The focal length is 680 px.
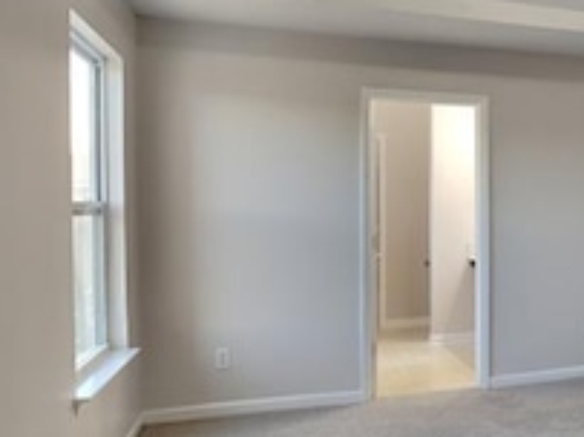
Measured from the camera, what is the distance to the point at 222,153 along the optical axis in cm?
425

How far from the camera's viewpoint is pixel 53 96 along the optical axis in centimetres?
265

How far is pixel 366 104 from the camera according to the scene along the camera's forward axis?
4298 mm

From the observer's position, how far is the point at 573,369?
4.46 metres

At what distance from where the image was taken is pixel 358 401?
14.1 feet

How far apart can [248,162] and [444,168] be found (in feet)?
7.58

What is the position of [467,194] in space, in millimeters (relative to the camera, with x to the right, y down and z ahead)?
(1617, -221, 6025)

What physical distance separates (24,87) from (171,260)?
1.96m

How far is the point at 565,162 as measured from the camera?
4.47m

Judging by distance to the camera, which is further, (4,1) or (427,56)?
(427,56)

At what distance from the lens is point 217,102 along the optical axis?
13.9ft

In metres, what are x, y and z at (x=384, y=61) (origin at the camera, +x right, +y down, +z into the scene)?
(0.62, -0.98, 4.32)

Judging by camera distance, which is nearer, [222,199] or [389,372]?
[222,199]

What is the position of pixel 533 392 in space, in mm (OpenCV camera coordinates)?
(1580, 1147, 4195)

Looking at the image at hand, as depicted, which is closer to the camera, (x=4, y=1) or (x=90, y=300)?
(x=4, y=1)

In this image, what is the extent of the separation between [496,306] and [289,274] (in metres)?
1.37

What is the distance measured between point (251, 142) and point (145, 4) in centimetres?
88

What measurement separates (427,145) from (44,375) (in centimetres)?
506

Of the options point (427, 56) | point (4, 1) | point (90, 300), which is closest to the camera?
point (4, 1)

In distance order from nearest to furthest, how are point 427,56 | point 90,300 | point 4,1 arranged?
point 4,1, point 90,300, point 427,56

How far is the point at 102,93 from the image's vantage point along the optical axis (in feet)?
12.6

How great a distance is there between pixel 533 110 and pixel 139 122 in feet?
7.93

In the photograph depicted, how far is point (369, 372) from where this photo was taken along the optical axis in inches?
170
